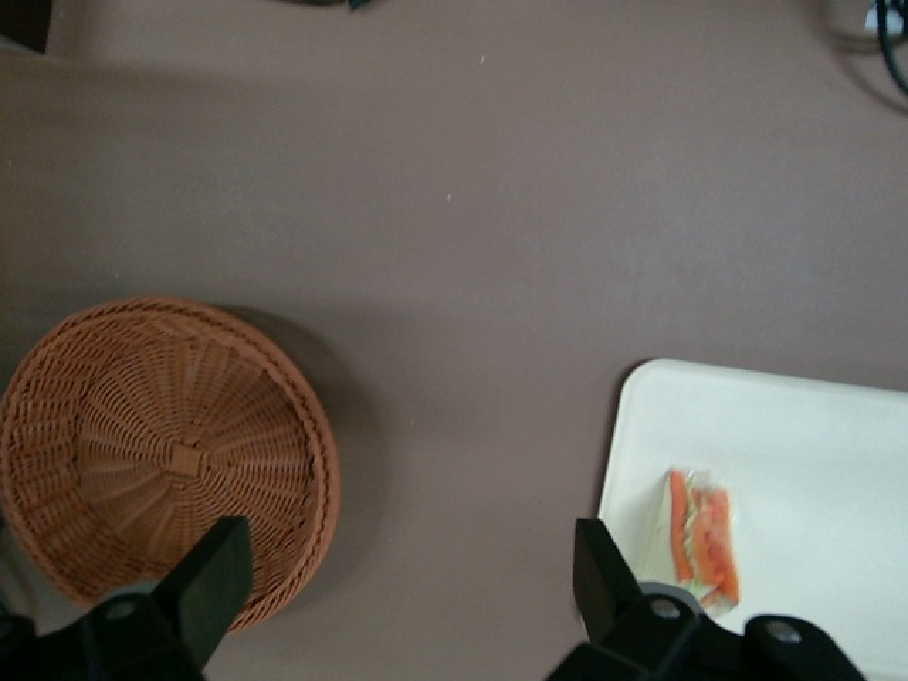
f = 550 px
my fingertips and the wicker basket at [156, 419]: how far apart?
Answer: 40.7 cm
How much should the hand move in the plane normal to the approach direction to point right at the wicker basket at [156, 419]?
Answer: 25.1 cm left, 6.3 cm down
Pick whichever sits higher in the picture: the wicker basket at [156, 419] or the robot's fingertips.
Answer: the wicker basket at [156, 419]
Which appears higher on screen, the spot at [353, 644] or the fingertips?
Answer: the fingertips
